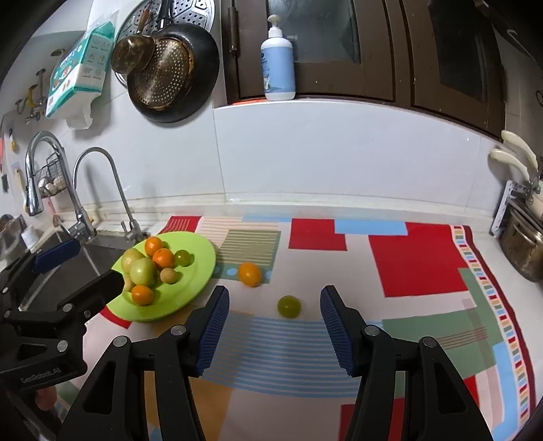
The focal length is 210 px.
Were the orange at (249, 273) and the curved faucet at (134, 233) swapped, would the camera then see the curved faucet to the right or left of the orange at (249, 273)?
right
If the curved faucet had been mistakenly moved to exactly where the orange at (249, 273) is, which way would it need to go back in the image, right or left?
left
